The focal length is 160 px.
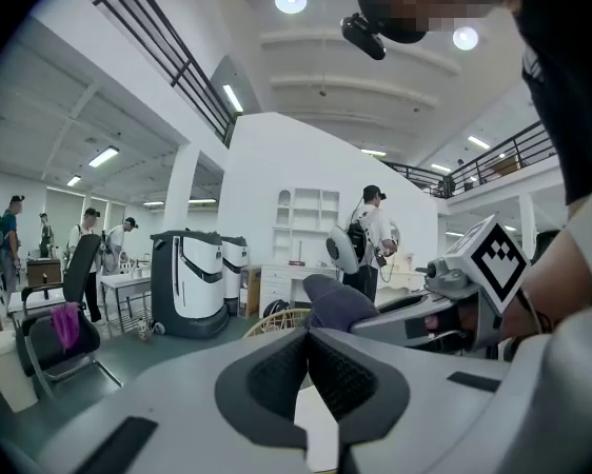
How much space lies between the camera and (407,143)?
5336 mm

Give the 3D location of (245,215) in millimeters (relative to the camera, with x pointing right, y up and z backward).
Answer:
(-829, 362, -2594)

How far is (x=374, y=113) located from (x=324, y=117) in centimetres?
176.2

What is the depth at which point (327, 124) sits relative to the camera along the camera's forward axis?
545.0 cm

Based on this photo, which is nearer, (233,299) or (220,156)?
(233,299)

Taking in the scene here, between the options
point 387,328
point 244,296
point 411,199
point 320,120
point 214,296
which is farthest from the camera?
point 320,120

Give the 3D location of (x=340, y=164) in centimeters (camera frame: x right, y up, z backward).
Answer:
(73.5, 121.8, -250.0)

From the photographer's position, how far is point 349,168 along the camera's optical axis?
8.143 feet

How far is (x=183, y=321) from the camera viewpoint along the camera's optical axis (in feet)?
4.047

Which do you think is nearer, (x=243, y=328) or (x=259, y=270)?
(x=243, y=328)

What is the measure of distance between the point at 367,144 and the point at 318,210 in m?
5.768

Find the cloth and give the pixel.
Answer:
(337, 301)

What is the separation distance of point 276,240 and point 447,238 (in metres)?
6.778

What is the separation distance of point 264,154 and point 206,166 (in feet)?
3.626

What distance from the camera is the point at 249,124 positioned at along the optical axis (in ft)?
9.334

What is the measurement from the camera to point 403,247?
2293mm

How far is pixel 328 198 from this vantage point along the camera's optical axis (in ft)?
7.989

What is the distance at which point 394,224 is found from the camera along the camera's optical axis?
2291 mm
